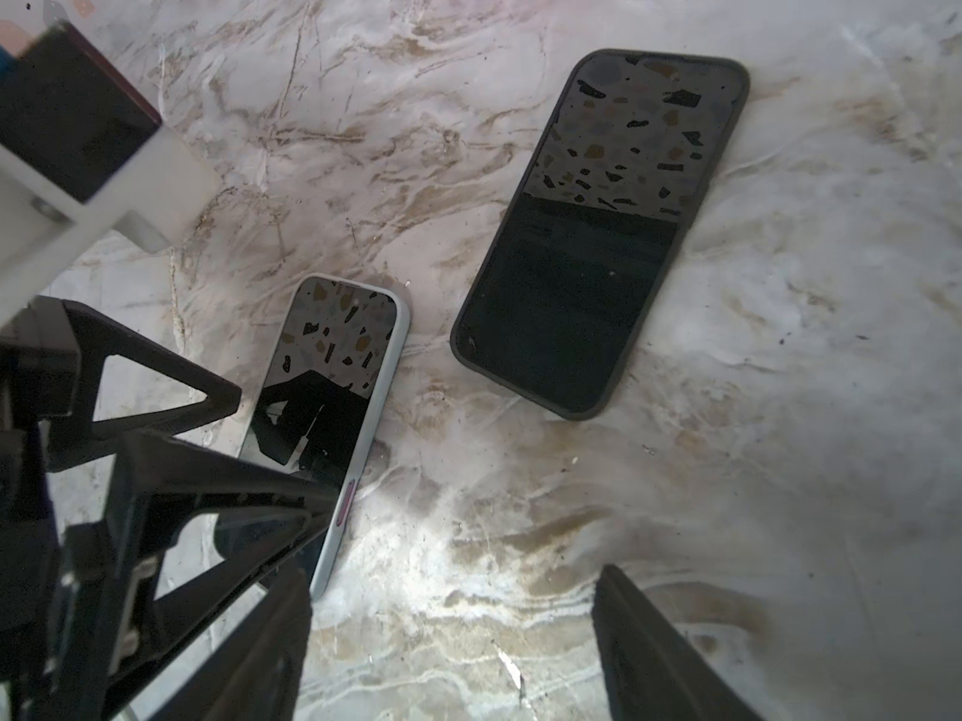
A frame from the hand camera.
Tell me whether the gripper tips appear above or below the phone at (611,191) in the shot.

Below

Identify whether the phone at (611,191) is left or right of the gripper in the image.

Right

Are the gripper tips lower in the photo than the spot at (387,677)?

No

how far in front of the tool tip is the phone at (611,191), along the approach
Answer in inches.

4.7 in

